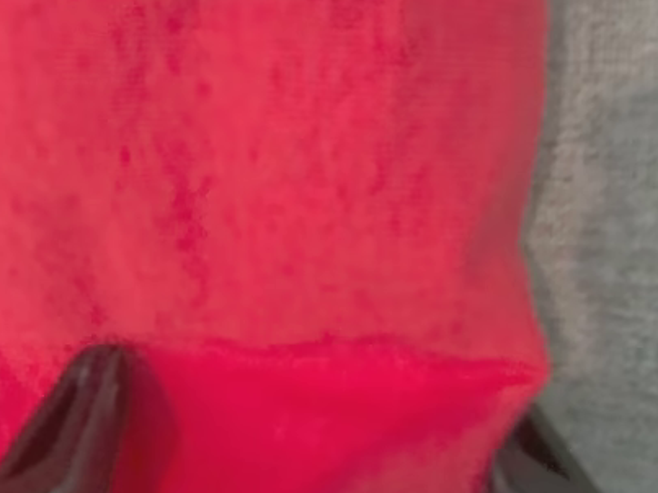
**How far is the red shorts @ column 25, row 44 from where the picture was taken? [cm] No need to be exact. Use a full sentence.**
The z-distance from the camera to the red shorts @ column 25, row 44 is 11 cm.

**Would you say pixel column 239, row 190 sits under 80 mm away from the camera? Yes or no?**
No

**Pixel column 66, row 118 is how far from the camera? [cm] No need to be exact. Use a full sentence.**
From the viewpoint of this photo, pixel column 66, row 118 is 11 cm away.

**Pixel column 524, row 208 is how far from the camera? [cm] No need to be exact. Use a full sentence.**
In this image, the depth of pixel column 524, row 208 is roughly 9 cm.

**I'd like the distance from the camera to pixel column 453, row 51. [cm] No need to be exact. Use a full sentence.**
From the lens, pixel column 453, row 51 is about 9 cm away.

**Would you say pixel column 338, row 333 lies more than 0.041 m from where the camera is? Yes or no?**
Yes

